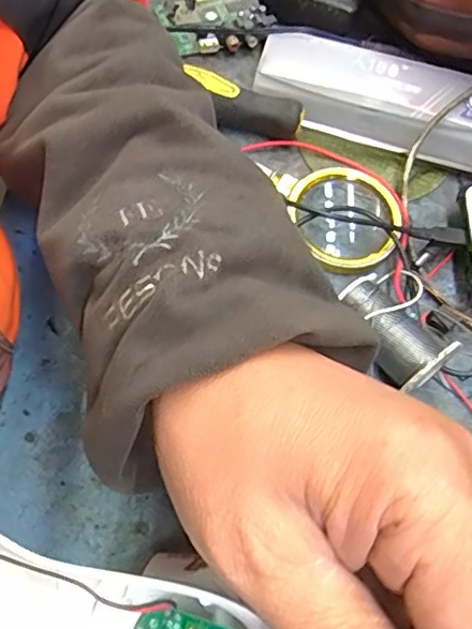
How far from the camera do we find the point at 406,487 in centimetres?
13.6

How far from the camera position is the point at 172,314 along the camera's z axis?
0.565 ft

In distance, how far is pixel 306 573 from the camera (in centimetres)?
14.7

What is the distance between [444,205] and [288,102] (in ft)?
0.39

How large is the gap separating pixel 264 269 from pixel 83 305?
0.07 m

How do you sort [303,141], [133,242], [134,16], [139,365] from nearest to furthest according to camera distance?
[139,365]
[133,242]
[134,16]
[303,141]

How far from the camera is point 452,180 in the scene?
40.1 cm

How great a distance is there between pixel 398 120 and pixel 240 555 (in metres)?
0.32

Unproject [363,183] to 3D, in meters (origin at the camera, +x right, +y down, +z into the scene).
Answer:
(0.079, -0.082, 0.383)

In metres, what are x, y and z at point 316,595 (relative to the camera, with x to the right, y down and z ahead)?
(0.019, 0.067, 0.147)

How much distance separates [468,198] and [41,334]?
0.26 meters

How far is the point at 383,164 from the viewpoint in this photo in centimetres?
40.1

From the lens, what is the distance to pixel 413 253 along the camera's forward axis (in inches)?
14.46

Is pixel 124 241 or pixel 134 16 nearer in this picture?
pixel 124 241

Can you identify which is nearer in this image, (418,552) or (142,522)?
(418,552)

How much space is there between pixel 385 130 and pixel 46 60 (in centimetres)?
22.4

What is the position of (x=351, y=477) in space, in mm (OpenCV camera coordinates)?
(26, 37, 141)

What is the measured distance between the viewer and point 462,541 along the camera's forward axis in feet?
0.44

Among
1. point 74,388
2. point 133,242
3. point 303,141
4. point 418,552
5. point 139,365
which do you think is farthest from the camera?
point 303,141

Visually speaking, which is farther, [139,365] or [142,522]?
[142,522]

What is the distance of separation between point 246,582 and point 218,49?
376 mm

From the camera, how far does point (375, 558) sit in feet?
0.47

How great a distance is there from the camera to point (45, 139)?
0.23 metres
